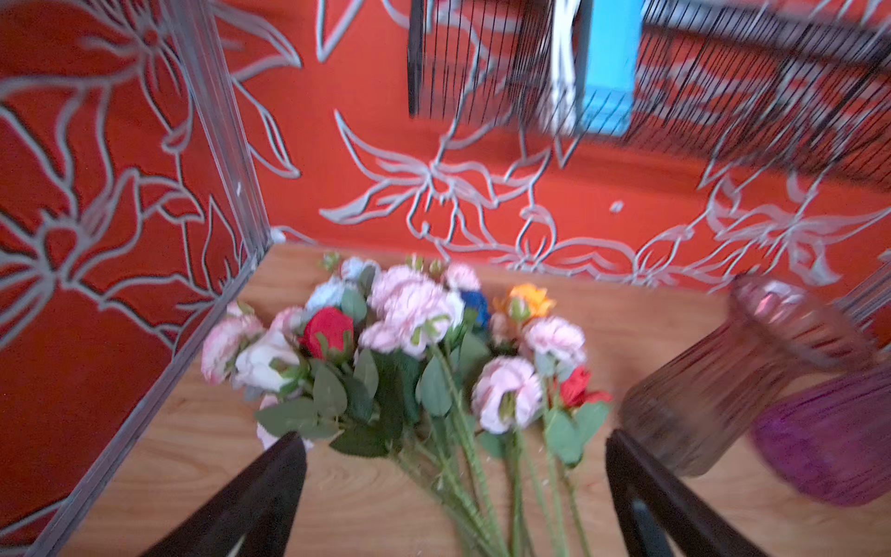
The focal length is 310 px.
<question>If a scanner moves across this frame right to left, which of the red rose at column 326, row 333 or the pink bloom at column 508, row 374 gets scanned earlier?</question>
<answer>the pink bloom</answer>
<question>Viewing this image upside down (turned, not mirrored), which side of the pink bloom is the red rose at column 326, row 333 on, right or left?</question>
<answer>right</answer>
